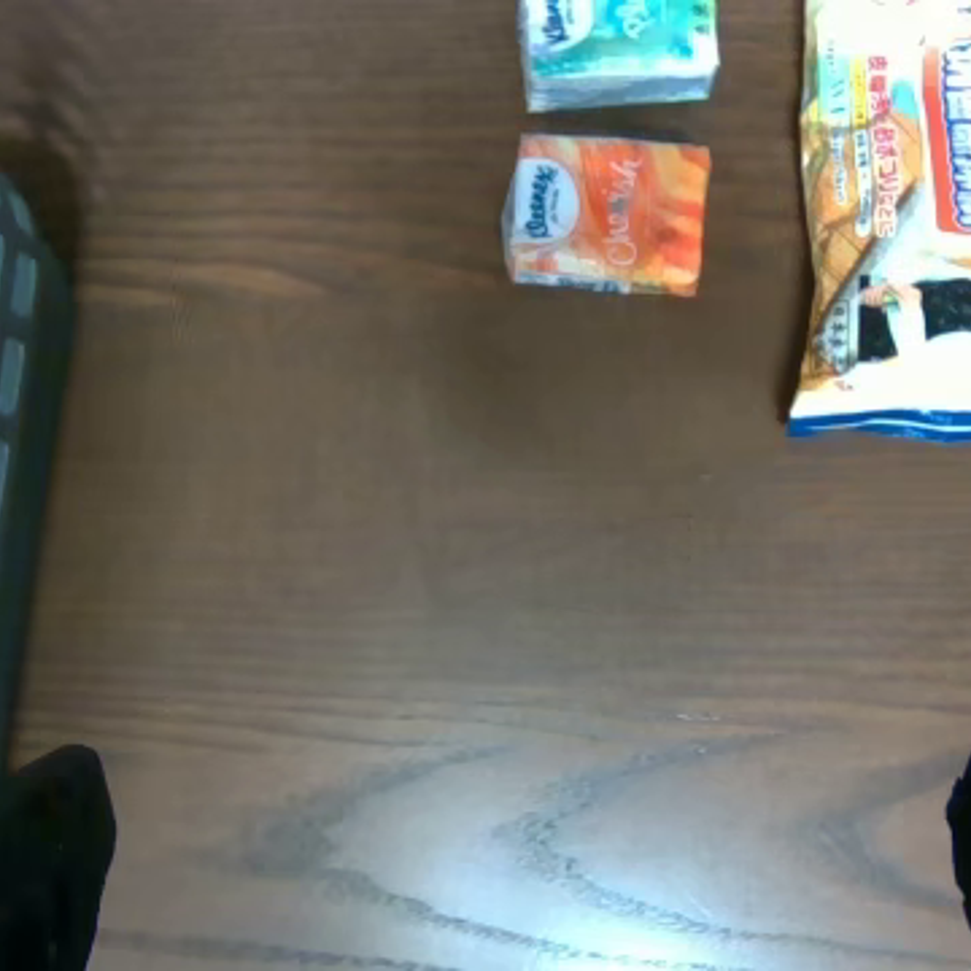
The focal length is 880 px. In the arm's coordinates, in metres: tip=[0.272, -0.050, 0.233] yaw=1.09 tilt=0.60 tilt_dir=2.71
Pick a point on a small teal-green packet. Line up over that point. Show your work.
Small teal-green packet: pixel (613, 52)
Going straight down, the gripper lands at: (535, 666)
Error right in the picture ≈ 0.028 m
Error up in the picture ≈ 0.231 m
Picture right, in the arm's axes = (cos(yaw), sin(yaw)) = (cos(1.09), sin(1.09)) = (0.462, 0.887)
Picture up, in the arm's axes = (-sin(yaw), cos(yaw)) = (-0.887, 0.462)
Move = error right × picture right + error up × picture up = 0.028 × (0.462, 0.887) + 0.231 × (-0.887, 0.462) = (-0.192, 0.132) m
New position = tip + move = (0.272, -0.050) + (-0.192, 0.132) = (0.080, 0.082) m
Length of the move = √((-0.192)² + 0.132²) = 0.233 m
Lined up already (within 0.02 m)? 0.233 ≥ 0.02, so no
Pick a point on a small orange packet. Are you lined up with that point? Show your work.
Small orange packet: pixel (608, 192)
Going straight down, the gripper lands at: (535, 666)
Error right in the picture ≈ 0.026 m
Error up in the picture ≈ 0.176 m
Picture right, in the arm's axes = (cos(yaw), sin(yaw)) = (cos(1.09), sin(1.09)) = (0.462, 0.887)
Picture up, in the arm's axes = (-sin(yaw), cos(yaw)) = (-0.887, 0.462)
Move = error right × picture right + error up × picture up = 0.026 × (0.462, 0.887) + 0.176 × (-0.887, 0.462) = (-0.144, 0.104) m
New position = tip + move = (0.272, -0.050) + (-0.144, 0.104) = (0.128, 0.054) m
Length of the move = √((-0.144)² + 0.104²) = 0.178 m
Lined up (within 0.02 m)? 0.178 ≥ 0.02, so no
